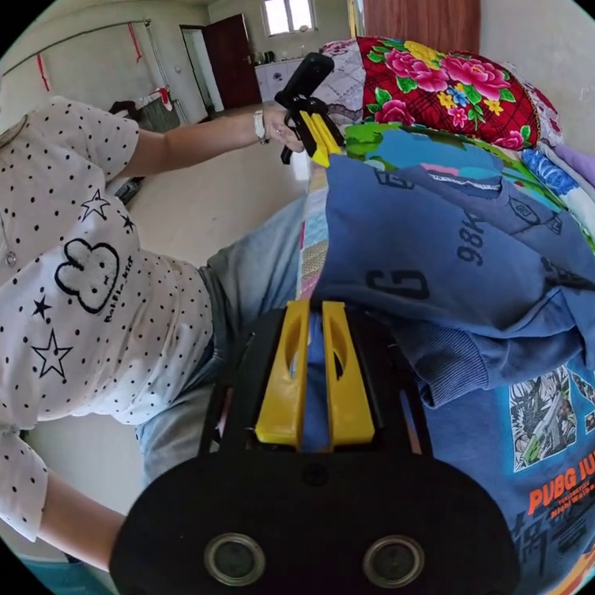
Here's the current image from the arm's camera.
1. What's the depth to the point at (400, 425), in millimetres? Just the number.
57
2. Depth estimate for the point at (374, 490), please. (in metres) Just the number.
0.038
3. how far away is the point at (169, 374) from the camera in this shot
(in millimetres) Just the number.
354
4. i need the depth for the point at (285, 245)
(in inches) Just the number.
21.1
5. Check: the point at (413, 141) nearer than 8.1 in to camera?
no
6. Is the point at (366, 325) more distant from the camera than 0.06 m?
yes
